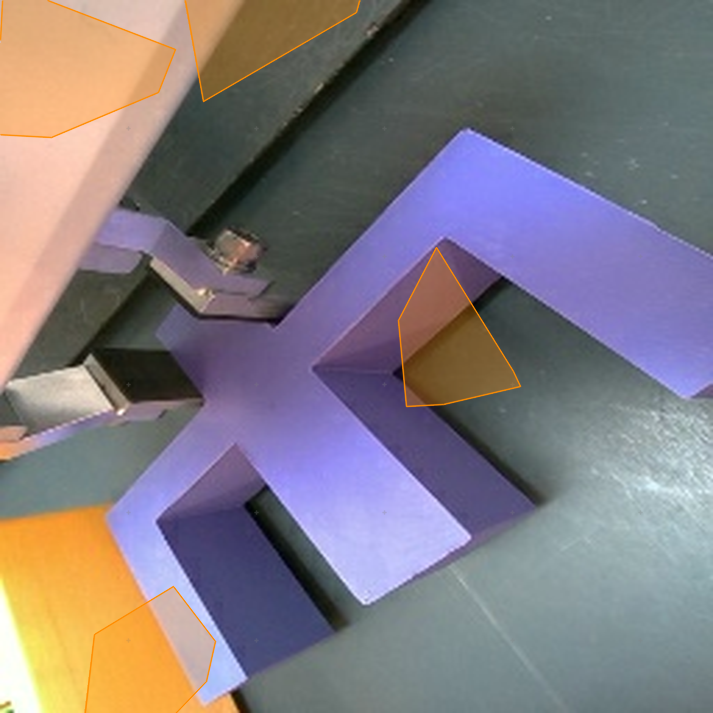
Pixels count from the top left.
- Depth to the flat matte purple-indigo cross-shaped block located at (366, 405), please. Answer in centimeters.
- 12.0 cm
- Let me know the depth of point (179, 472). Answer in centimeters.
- 14.6 cm
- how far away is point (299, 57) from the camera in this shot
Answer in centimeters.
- 15.4 cm
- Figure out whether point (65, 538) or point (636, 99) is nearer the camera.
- Point (636, 99)
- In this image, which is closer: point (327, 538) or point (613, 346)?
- Point (613, 346)
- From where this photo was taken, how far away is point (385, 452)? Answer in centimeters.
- 10.8 cm
